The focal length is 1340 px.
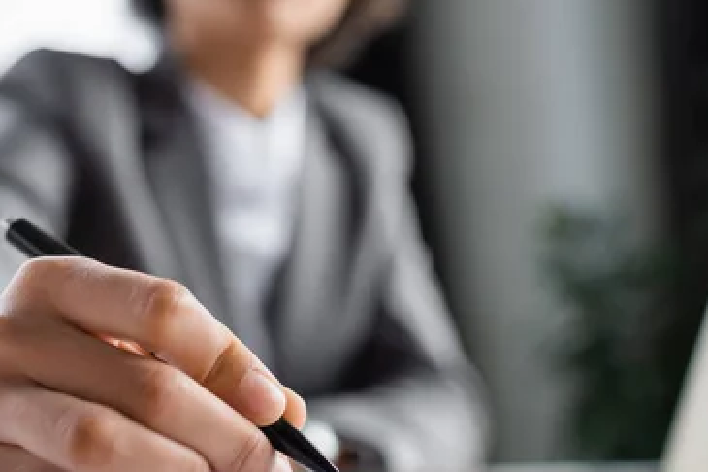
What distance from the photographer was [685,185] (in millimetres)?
3246

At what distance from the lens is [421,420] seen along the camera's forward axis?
1424 mm

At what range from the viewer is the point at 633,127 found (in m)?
3.25

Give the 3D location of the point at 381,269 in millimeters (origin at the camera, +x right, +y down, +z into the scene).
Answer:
(33, 40, 1656)

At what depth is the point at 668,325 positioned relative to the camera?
2.86 metres

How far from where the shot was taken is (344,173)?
1662mm

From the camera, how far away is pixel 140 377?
52 cm

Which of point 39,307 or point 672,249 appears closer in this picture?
point 39,307

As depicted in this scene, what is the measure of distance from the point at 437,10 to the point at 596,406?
1.06m

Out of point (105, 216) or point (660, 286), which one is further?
point (660, 286)

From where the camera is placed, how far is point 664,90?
10.8ft

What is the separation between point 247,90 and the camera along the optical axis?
5.12 ft

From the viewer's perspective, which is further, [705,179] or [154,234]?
[705,179]

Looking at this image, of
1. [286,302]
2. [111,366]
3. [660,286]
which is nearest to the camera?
[111,366]

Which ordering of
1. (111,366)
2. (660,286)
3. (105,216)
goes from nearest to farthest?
(111,366), (105,216), (660,286)

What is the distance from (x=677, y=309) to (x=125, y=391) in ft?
8.11

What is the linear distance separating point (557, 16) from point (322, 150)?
5.77ft

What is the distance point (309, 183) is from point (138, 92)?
240 mm

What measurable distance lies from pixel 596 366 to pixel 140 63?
1.60 metres

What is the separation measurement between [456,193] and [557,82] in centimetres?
36

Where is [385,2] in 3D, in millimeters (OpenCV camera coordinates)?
(50, -372, 2150)

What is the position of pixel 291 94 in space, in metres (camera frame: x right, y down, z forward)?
(-0.08, -0.18, 1.72)

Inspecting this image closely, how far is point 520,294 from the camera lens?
315 centimetres
